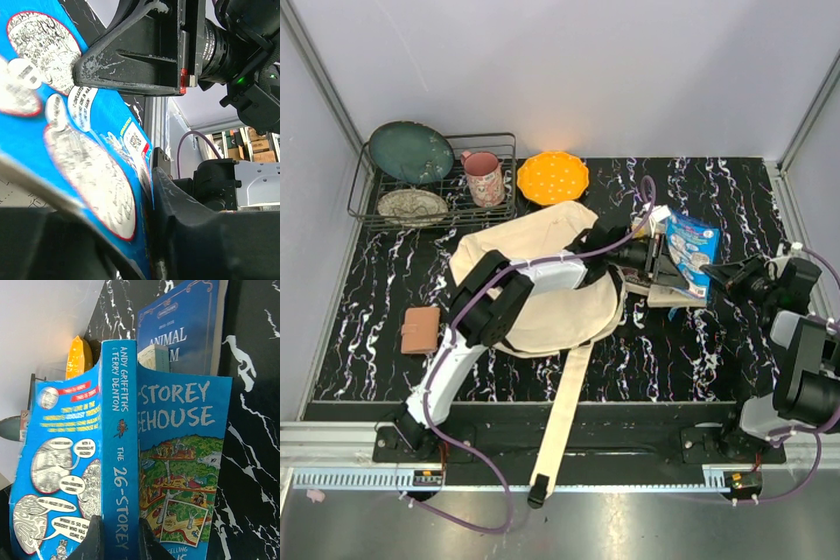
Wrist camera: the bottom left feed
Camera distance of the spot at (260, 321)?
0.160 m
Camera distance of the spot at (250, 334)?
0.166 m
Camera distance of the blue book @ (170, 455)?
0.142 m
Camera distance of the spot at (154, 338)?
0.250 m
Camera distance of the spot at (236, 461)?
0.187 m
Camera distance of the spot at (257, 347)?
0.164 m
